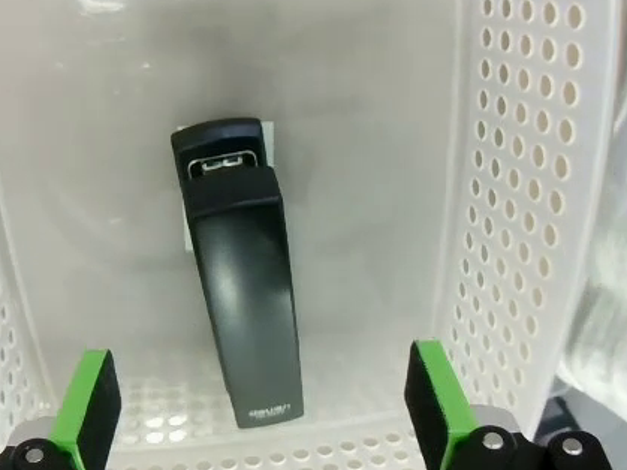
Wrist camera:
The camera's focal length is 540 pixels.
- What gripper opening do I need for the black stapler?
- 2.7 cm
